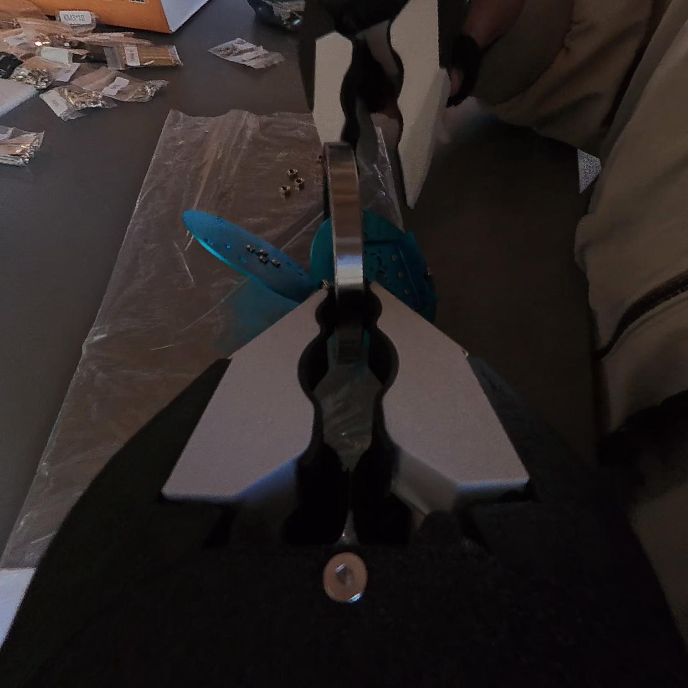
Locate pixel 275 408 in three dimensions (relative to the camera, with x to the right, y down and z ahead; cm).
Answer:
(-1.5, 1.4, 8.2)

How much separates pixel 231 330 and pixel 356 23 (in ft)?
0.616

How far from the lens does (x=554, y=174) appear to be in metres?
0.277

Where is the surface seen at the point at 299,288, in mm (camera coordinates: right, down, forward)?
(-19, -25, 161)

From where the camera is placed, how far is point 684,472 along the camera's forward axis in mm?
144

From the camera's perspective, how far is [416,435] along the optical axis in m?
0.075

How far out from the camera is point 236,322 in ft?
0.659

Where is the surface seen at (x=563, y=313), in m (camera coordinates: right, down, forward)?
(0.131, -0.019, 0.214)

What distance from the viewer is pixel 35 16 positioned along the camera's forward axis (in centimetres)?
33.9

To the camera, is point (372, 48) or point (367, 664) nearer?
point (367, 664)

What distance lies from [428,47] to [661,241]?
0.478 ft

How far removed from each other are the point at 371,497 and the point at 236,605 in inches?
4.71

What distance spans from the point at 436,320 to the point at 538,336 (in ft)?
0.192

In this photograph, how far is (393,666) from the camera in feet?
0.146

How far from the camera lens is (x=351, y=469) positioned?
16.8cm

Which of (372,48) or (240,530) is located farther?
(372,48)

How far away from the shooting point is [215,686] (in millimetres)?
44

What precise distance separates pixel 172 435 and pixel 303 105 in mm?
321

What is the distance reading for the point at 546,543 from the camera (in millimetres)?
58
